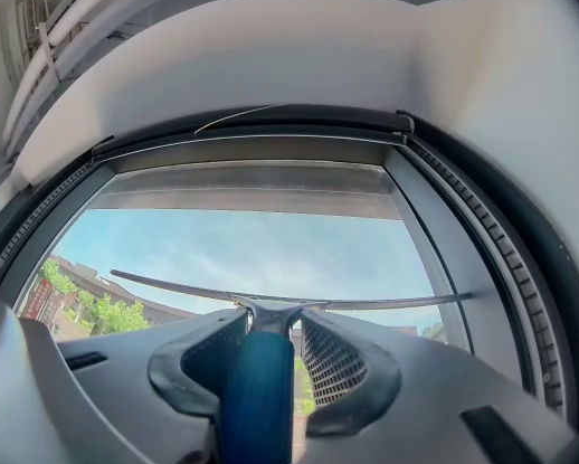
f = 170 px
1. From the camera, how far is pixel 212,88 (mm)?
Close to 289 mm.
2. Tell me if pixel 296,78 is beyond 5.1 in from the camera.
Yes
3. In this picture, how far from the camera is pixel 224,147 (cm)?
Approximately 31.1 cm.
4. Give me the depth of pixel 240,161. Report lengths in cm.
I'd say 34.7 cm.
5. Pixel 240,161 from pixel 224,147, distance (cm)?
About 4.9 cm.
